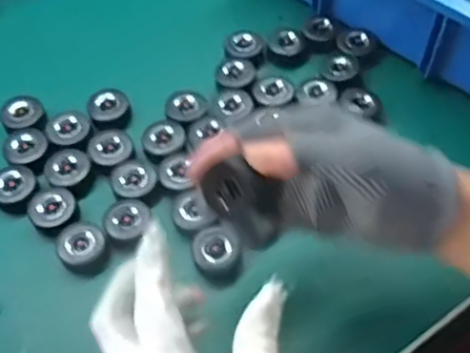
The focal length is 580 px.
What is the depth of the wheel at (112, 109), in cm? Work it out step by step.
Edges: (86, 109), (131, 109)
True size ≈ 4.0 cm
Size in the image = 131 - 86 = 45 px
Distance from the camera = focal length * true size / size in the image = 580 * 4.0 / 45 = 51.6 cm
